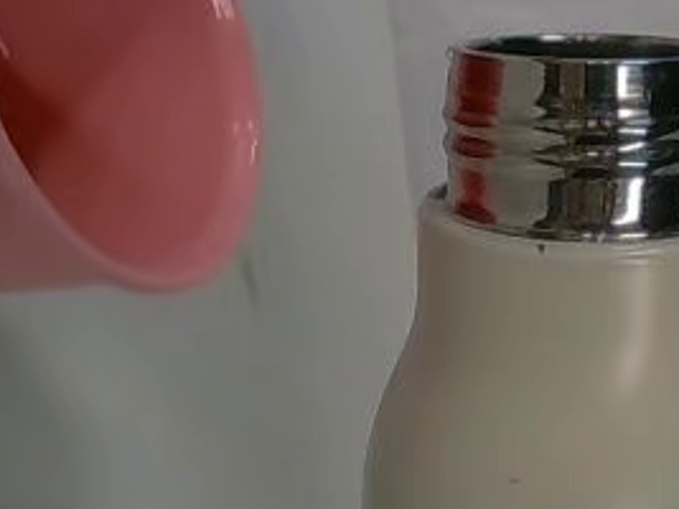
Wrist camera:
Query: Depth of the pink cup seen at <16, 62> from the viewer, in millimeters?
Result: 187 mm
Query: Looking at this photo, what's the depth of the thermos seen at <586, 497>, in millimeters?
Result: 124 mm
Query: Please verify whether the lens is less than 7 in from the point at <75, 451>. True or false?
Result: False
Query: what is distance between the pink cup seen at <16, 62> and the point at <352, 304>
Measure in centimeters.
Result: 23.6 cm
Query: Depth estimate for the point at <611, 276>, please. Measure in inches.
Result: 4.7 in
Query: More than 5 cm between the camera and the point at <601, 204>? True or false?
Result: True
